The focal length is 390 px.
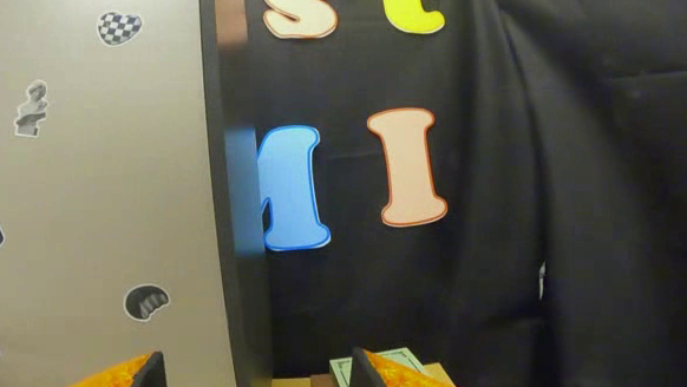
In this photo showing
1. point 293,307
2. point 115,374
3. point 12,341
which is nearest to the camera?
point 115,374

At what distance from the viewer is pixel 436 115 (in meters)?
0.91

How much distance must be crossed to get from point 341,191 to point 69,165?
62.5cm

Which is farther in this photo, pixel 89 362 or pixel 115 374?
pixel 89 362

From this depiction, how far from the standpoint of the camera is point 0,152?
10.63 inches

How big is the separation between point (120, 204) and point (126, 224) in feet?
0.07

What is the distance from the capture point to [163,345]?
0.33 meters

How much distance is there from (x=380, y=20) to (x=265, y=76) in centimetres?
36.9

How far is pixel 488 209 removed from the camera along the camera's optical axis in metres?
0.88

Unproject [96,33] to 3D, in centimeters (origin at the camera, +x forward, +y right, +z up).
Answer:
(28.2, -23.2, 18.6)

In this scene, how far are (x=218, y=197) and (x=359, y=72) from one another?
2.214ft

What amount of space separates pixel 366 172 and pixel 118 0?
672mm

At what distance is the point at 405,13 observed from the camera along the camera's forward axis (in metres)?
0.93

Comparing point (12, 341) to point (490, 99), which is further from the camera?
point (490, 99)

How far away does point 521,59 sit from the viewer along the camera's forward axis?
0.82 m

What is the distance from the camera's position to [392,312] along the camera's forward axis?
2.892 feet

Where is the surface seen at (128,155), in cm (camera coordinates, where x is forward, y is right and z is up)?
(30.5, -19.6, 4.2)

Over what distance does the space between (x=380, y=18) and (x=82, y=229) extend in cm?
91.6

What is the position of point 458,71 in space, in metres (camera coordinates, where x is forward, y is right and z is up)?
(0.931, 0.321, 0.362)

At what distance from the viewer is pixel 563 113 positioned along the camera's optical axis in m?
0.72

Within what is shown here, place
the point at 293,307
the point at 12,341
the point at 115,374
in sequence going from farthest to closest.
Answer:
the point at 293,307
the point at 12,341
the point at 115,374

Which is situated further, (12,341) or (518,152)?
(518,152)

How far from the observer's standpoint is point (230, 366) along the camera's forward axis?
0.35m
